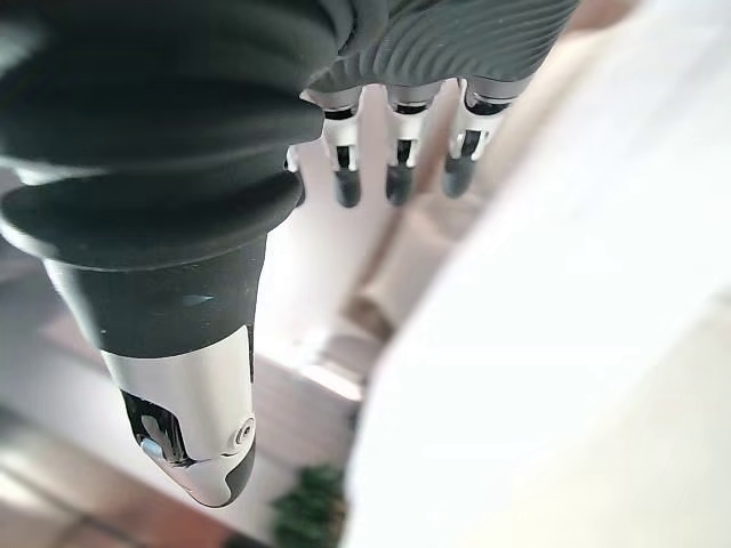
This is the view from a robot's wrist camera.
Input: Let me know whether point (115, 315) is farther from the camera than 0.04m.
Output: Yes
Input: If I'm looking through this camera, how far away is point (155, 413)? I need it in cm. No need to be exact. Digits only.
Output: 9
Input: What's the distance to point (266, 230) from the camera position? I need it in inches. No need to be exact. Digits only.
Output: 3
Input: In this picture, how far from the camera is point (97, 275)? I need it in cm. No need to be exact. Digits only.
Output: 7
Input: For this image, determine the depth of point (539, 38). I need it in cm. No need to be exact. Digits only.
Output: 9
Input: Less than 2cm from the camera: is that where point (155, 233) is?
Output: No
